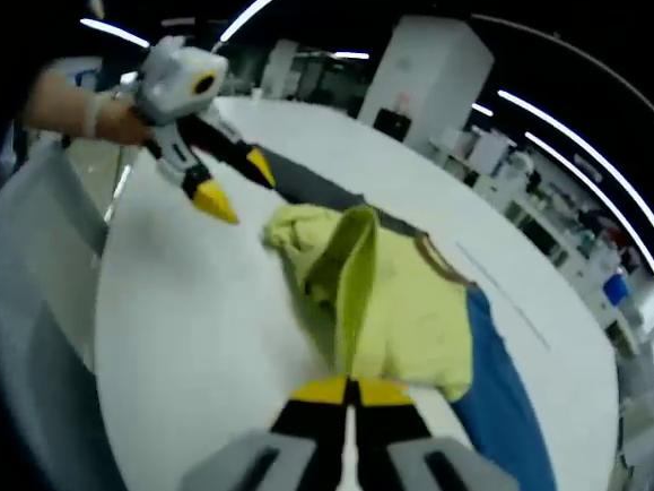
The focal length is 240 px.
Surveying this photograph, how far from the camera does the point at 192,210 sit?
0.962ft

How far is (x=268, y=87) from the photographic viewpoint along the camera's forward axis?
453.2 cm

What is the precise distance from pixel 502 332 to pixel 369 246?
28.5 cm

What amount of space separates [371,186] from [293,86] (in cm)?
565.9

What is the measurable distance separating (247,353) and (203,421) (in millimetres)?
70

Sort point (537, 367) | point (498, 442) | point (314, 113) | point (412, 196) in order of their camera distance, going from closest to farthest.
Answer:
point (498, 442), point (537, 367), point (412, 196), point (314, 113)

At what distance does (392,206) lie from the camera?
1.535ft

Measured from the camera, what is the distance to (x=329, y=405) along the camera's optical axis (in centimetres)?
7.7

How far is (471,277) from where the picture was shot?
0.35m

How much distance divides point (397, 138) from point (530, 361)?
2620 mm

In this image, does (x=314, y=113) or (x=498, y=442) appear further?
(x=314, y=113)

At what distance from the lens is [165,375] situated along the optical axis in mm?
133

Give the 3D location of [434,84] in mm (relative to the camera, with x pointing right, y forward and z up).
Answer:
(1127, 1999, 1840)

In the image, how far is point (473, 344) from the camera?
0.23m

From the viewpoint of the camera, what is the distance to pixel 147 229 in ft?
0.80

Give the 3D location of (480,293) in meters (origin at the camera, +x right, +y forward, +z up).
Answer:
(0.234, 0.302, -0.069)

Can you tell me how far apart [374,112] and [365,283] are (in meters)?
3.14

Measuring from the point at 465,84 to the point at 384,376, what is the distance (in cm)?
339.1

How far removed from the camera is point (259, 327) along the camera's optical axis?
194 mm

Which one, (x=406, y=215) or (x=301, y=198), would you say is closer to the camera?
(x=301, y=198)

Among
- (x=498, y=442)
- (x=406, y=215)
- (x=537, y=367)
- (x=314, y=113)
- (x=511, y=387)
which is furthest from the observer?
(x=314, y=113)

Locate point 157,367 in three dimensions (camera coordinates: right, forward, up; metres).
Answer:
(-0.139, 0.135, -0.091)

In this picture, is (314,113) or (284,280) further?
(314,113)
